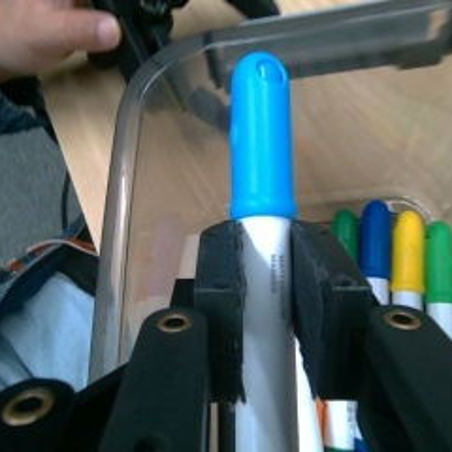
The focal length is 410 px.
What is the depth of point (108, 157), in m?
0.307
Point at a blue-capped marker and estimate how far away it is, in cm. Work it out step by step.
Pixel: (377, 221)
Opposite edges: (360, 252), (390, 252)
Apparent size = 390 - 360 = 30 px
True size ~ 1.6 cm
Distance from the camera = focal length * true size / apparent size = 410 * 1.6 / 30 = 21.9 cm
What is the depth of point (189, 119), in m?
0.185
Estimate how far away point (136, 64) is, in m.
0.256
